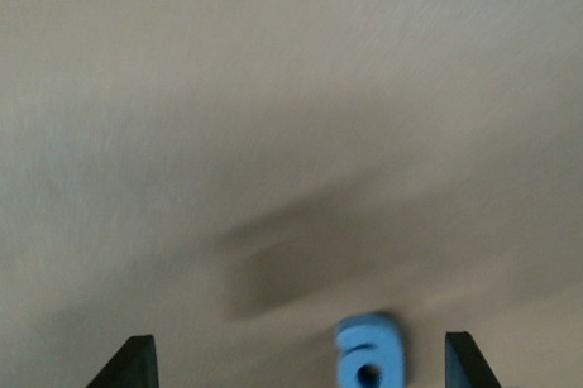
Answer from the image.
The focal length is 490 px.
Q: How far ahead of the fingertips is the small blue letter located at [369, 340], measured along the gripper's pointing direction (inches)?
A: around 0.4 in
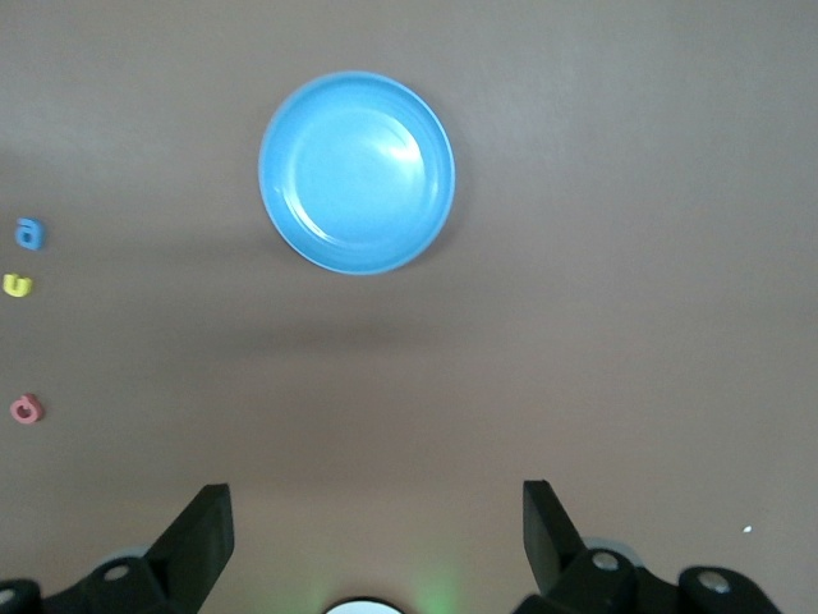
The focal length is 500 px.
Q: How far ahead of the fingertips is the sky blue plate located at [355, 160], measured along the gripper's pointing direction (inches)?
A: around 14.5 in
